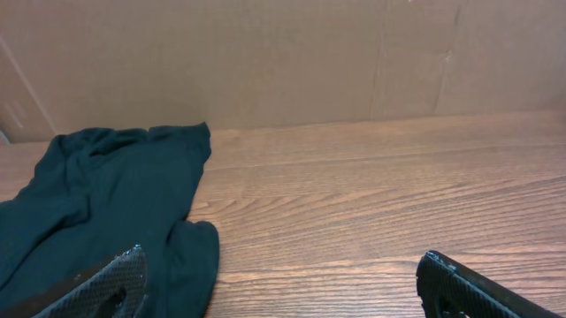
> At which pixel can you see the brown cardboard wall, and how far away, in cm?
283,61, 54.5 cm
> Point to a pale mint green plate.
I don't see any pale mint green plate in this image.
